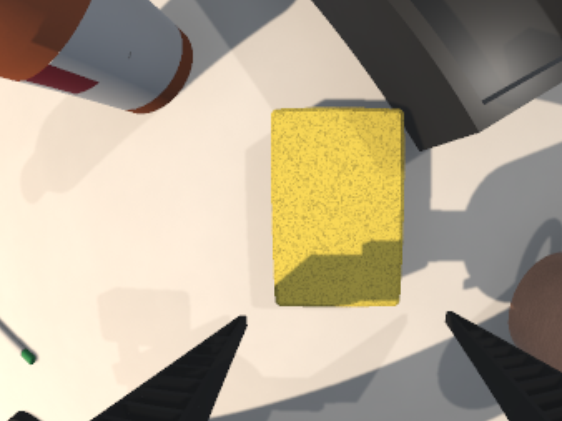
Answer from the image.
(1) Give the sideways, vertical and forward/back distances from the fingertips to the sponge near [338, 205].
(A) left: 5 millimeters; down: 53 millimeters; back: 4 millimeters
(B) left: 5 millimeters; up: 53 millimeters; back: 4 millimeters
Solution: B
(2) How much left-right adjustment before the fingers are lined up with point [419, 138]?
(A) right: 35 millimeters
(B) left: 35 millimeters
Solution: A
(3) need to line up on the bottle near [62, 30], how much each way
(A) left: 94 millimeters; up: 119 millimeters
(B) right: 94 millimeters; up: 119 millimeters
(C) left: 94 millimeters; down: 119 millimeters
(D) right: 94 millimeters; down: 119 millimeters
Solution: A
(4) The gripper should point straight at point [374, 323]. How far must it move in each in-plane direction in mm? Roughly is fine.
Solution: Right: 17 millimeters; down: 16 millimeters
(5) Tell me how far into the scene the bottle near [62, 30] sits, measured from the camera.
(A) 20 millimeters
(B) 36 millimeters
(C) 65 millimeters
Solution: C
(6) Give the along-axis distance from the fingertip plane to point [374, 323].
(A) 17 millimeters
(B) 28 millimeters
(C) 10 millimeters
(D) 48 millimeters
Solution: B
